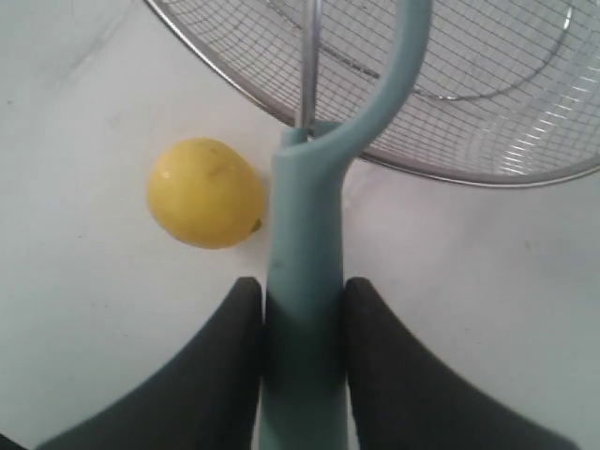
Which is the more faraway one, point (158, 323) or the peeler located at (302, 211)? point (158, 323)
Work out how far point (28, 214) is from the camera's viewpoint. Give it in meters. 0.289 m
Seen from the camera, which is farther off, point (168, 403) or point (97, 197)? point (97, 197)
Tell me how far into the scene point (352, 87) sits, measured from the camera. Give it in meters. 0.267 m
